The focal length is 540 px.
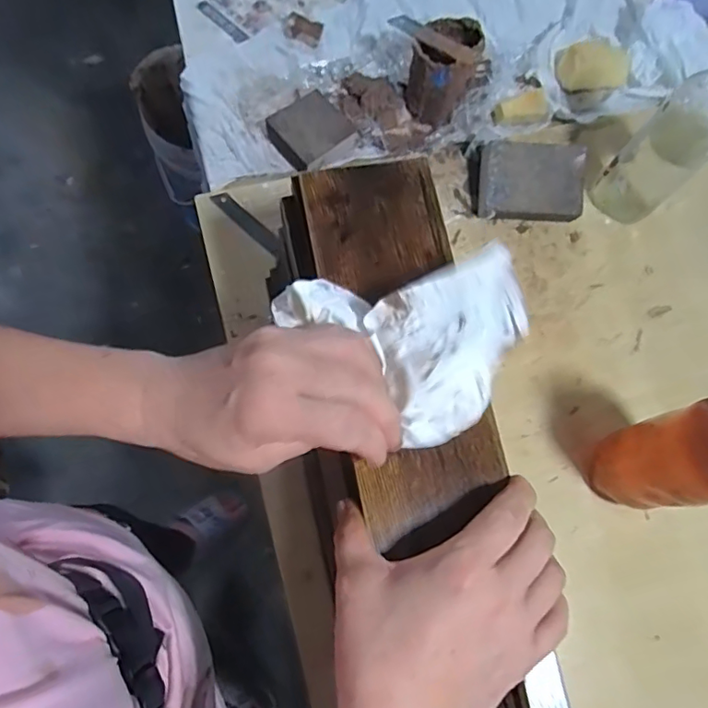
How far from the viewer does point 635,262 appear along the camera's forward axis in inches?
22.90

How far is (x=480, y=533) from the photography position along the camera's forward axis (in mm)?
262

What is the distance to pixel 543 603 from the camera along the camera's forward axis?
0.269m

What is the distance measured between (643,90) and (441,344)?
0.539m

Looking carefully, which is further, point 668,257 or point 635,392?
point 668,257

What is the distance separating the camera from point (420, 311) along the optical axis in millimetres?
291

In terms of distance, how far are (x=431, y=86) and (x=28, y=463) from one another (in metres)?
1.144

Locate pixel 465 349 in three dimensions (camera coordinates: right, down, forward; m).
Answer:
(0.056, -0.001, 0.283)

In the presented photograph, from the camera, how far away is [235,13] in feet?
2.122

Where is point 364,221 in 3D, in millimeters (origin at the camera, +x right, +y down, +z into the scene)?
(5, -82, 348)

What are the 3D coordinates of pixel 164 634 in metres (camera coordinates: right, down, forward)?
(-0.130, 0.194, 0.344)

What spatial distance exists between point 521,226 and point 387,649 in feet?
1.500

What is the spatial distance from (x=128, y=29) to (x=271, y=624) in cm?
169.4

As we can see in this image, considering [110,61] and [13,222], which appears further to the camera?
[110,61]

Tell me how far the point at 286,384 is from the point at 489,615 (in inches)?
5.68

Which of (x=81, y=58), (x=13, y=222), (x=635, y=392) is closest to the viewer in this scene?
(x=635, y=392)

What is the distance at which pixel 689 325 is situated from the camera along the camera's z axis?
0.563 meters

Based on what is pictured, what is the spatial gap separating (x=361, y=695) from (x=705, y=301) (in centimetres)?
52.7

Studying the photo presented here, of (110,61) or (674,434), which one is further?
(110,61)

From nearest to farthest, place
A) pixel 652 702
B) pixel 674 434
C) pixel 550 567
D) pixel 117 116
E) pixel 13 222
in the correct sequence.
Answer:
1. pixel 550 567
2. pixel 674 434
3. pixel 652 702
4. pixel 13 222
5. pixel 117 116

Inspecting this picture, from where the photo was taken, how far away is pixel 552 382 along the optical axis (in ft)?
1.752

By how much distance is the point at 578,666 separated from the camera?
0.445m

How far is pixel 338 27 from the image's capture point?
641 millimetres
